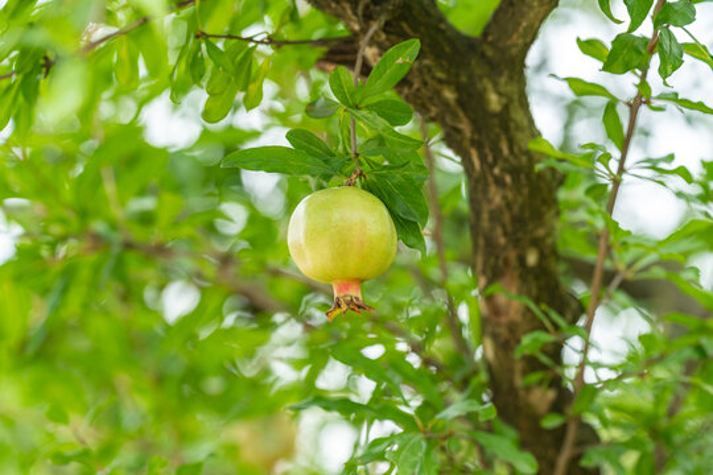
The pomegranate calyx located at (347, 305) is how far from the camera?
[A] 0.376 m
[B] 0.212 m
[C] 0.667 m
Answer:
[C]
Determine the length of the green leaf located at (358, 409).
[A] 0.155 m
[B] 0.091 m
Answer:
[B]
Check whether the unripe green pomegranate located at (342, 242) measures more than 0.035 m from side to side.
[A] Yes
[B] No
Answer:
[A]
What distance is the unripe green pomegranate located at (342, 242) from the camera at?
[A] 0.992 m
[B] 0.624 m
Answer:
[B]
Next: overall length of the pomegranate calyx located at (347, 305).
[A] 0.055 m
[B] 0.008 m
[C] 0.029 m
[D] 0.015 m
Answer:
[C]
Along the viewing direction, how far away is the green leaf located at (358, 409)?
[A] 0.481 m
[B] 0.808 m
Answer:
[B]
